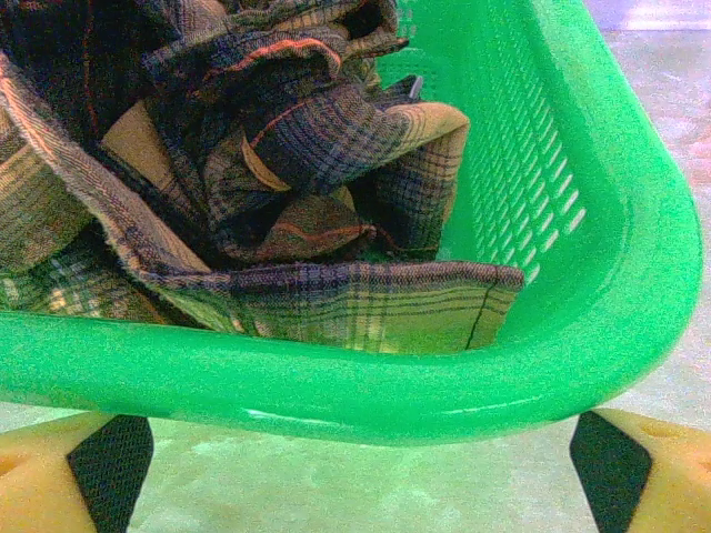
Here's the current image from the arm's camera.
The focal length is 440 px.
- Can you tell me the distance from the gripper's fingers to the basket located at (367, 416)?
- Roughly 2.4 centimetres.
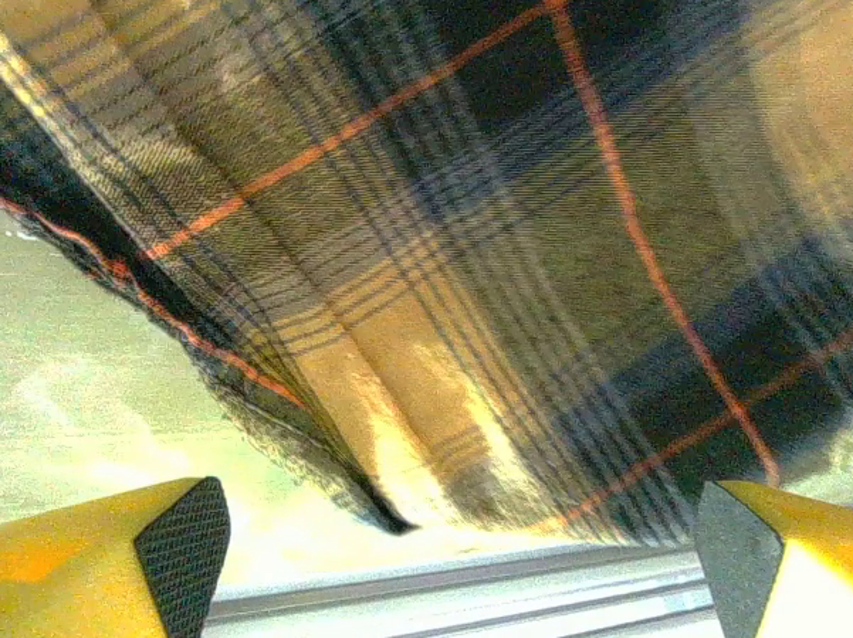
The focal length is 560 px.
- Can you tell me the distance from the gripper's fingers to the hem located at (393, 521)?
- Roughly 5.7 centimetres.
